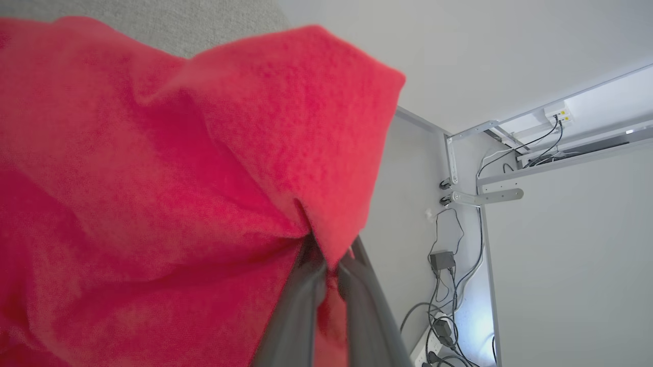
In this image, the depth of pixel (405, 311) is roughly 74.7 centimeters.
